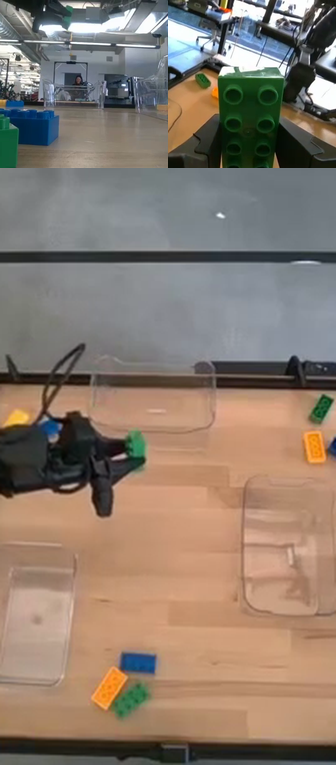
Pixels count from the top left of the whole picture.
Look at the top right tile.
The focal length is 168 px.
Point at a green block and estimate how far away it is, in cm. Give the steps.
Pixel: (252, 119)
Opposite edges: (219, 120), (278, 121)
Span in pixels = √((278 − 219)² + (121 − 120)²) = 59 px
Real span ≈ 3.1 cm
Depth = focal length × real span / span in pixels = 168 × 3.1 / 59 = 8.8 cm
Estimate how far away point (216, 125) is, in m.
0.088
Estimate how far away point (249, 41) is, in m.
3.298
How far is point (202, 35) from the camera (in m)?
3.449
